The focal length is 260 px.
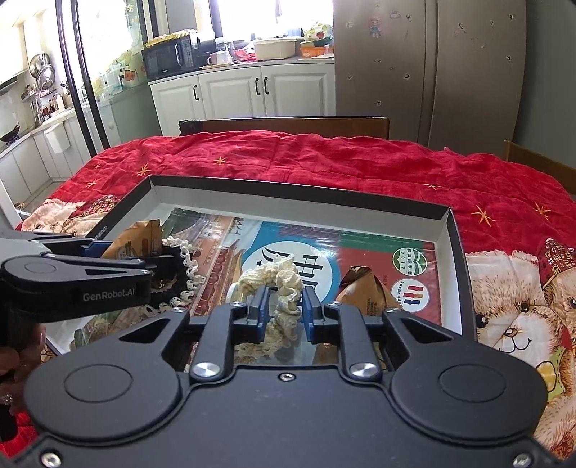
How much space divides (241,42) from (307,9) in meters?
0.527

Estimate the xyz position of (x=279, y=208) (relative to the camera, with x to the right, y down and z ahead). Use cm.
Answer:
(-0.6, -1.6, 24.7)

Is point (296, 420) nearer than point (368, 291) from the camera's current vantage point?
Yes

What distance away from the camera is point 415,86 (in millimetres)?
932

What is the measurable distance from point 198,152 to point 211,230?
0.207 metres

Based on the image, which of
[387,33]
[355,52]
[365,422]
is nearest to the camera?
[365,422]

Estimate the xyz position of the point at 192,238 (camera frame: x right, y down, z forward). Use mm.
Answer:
(-88, 11, 241)

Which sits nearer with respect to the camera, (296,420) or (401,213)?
(296,420)

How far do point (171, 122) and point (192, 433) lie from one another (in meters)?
2.102

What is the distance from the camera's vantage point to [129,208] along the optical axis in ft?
0.843

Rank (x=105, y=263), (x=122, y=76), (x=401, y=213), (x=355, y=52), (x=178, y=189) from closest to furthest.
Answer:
(x=105, y=263) < (x=401, y=213) < (x=178, y=189) < (x=355, y=52) < (x=122, y=76)

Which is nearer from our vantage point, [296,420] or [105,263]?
[296,420]

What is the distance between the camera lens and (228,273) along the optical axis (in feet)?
0.680

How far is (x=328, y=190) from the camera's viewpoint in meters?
0.229

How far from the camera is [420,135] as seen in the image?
1060 mm

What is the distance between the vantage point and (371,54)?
2.978 feet

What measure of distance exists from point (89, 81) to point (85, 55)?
21.1 cm

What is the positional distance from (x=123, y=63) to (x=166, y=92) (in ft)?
1.510

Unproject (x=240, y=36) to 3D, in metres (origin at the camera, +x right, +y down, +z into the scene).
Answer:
(-0.337, -1.391, 1.585)

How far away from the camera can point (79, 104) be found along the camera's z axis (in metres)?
1.166

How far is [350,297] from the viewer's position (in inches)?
5.61

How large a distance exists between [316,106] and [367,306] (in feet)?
5.021

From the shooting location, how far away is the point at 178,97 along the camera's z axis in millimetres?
1620
